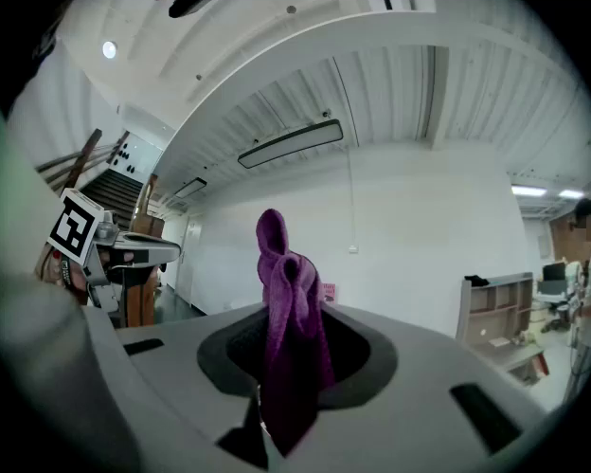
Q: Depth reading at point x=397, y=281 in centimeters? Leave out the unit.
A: 101.3
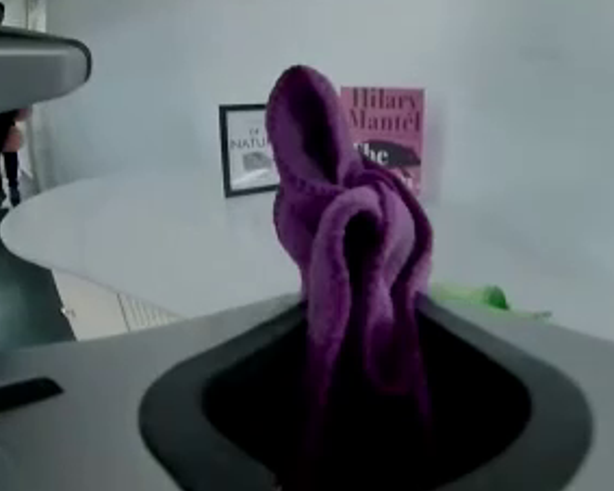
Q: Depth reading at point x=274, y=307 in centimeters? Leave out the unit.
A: 10.6
